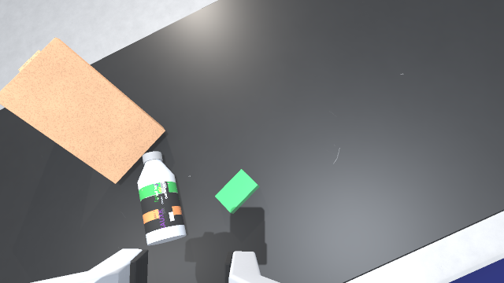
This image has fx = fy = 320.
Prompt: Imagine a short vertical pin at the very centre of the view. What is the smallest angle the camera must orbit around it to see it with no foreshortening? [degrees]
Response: 71°

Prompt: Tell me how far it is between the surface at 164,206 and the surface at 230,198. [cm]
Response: 10 centimetres

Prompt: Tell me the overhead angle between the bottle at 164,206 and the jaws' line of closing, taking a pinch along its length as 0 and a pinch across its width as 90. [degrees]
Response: 73°

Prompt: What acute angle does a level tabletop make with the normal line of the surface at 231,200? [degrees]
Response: 90°

